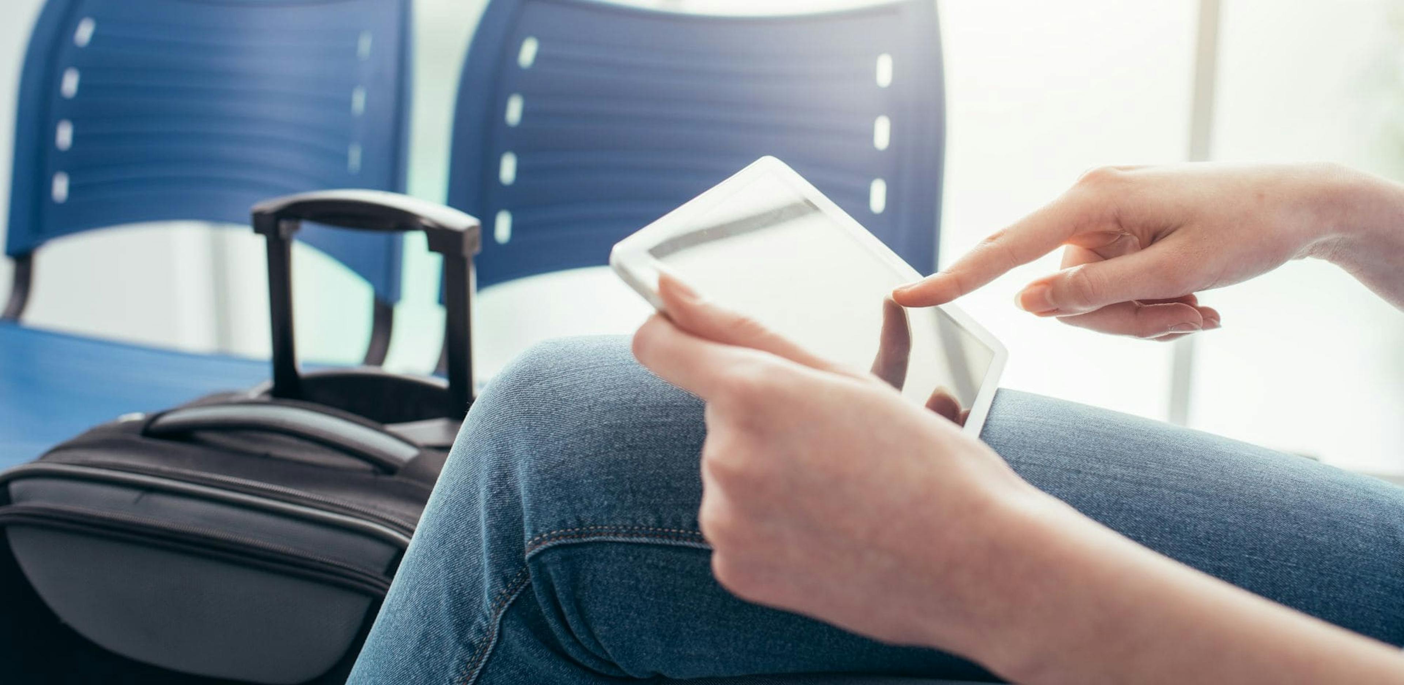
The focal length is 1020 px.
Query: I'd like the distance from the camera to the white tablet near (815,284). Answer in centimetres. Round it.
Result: 47 centimetres
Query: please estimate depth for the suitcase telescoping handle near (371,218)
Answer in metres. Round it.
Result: 0.78 metres
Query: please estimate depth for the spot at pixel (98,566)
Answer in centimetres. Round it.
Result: 63 centimetres
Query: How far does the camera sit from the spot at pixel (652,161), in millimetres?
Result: 1014 millimetres
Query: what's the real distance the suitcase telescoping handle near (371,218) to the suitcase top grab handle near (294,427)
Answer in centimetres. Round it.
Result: 19 centimetres
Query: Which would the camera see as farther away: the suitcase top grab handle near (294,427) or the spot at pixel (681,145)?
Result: the spot at pixel (681,145)
